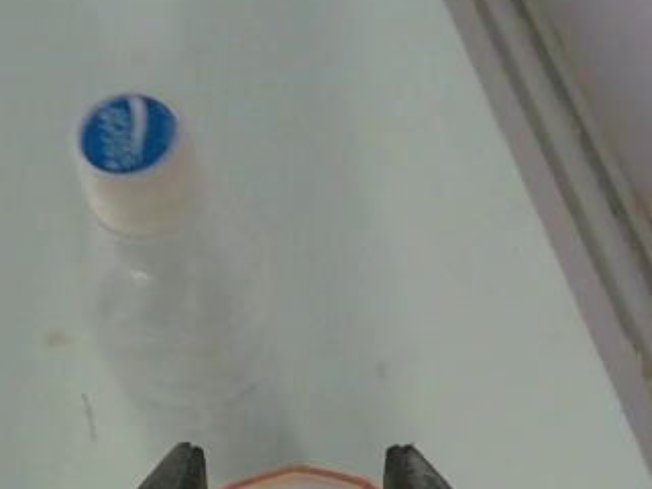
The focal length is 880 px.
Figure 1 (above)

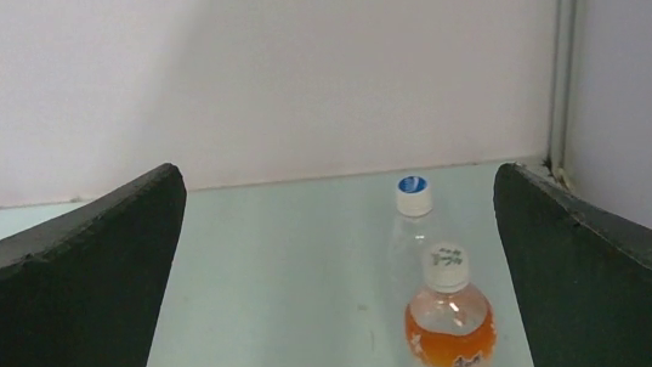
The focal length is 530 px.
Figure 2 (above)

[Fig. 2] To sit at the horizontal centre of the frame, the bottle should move left.
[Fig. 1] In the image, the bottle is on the left.
